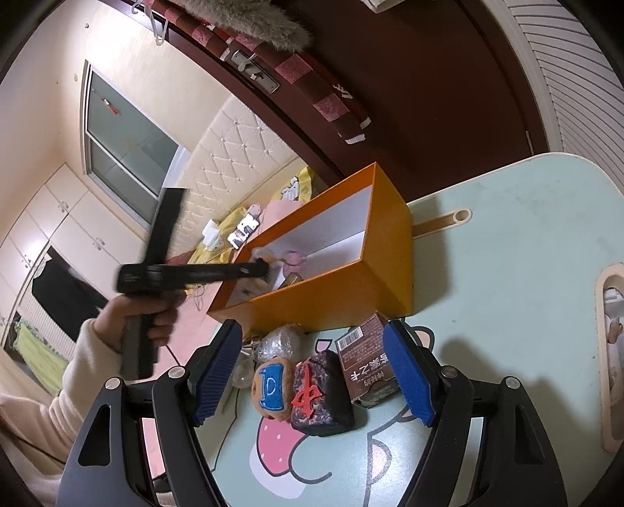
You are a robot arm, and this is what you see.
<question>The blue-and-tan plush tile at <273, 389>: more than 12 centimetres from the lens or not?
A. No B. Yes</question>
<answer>B.</answer>
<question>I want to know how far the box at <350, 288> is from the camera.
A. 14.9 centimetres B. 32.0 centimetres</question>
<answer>A.</answer>
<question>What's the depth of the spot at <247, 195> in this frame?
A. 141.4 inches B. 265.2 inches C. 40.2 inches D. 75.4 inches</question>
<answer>C.</answer>
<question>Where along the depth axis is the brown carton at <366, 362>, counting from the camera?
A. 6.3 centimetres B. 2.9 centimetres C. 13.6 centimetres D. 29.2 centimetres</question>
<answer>C.</answer>
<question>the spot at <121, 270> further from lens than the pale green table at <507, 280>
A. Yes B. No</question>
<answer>A.</answer>
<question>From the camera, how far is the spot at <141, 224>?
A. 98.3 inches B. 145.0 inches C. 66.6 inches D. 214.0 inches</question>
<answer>C.</answer>
